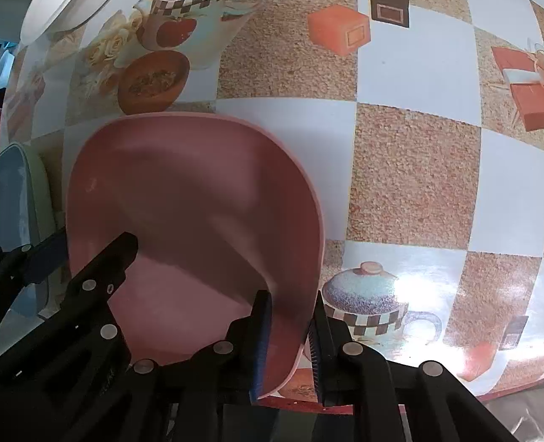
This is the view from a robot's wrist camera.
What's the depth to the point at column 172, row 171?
12.5 cm
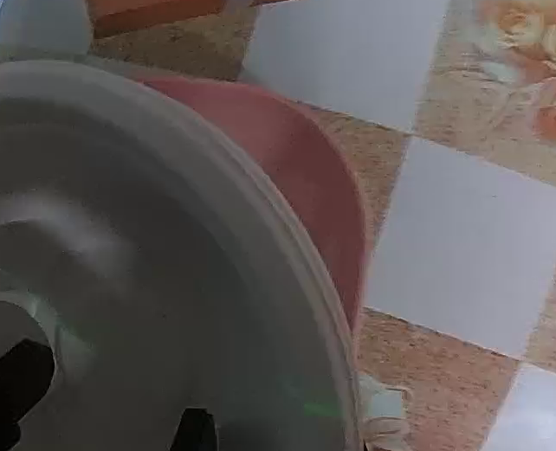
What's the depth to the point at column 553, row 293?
16.0 cm
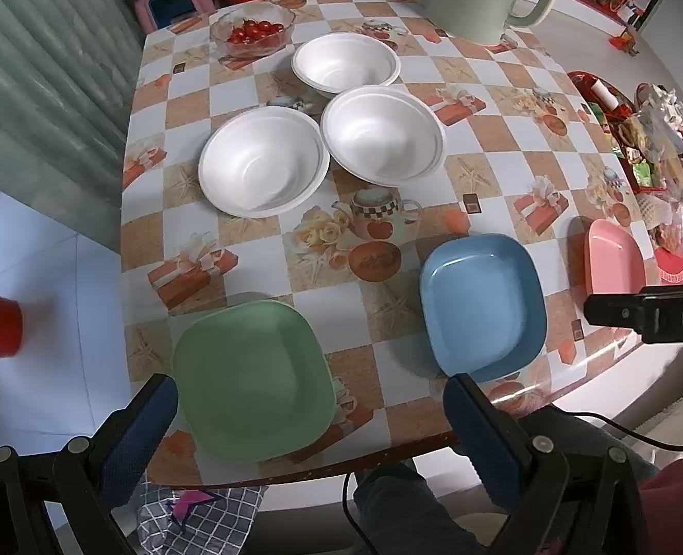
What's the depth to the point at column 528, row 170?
32.0 cm
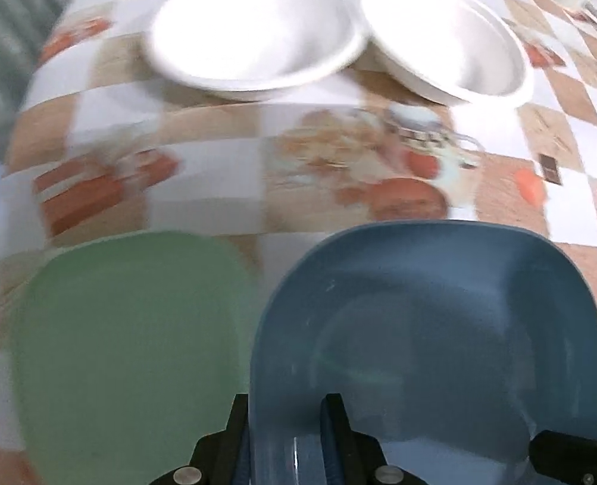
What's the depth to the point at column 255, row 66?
21.7 cm
